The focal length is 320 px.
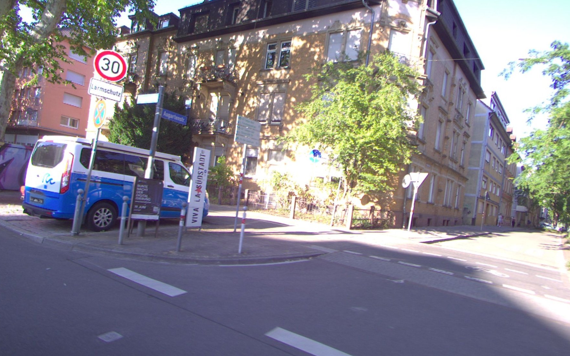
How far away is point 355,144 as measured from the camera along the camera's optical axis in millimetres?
13941

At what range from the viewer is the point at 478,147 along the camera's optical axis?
3331 centimetres

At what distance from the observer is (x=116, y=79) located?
6680 millimetres

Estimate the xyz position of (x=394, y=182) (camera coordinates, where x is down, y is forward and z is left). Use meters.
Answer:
(0.23, 17.13, -5.95)

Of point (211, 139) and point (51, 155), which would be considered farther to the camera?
point (211, 139)

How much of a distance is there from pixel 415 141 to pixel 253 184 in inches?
405

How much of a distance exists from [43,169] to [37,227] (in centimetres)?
135

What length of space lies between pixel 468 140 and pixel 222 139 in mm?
21099

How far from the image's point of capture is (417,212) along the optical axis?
19.8 metres

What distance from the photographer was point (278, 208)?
19.7m

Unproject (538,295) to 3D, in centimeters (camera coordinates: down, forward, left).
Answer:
(219, 598, -492)

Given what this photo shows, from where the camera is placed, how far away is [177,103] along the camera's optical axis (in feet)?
73.4

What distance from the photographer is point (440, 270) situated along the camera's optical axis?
7272 millimetres

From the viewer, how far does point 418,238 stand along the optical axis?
14583mm

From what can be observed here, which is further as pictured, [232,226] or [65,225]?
[232,226]

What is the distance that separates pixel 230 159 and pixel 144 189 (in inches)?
619

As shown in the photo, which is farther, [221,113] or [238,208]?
[221,113]

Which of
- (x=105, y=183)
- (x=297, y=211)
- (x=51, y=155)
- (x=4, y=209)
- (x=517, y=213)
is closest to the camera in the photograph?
(x=51, y=155)

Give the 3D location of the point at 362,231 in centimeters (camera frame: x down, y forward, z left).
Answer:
(232, 1402, -346)

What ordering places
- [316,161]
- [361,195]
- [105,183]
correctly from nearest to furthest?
[105,183], [316,161], [361,195]

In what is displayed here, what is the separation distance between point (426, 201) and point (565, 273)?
10660 millimetres

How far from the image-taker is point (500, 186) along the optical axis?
43.4m

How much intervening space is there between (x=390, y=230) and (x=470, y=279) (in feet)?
31.7
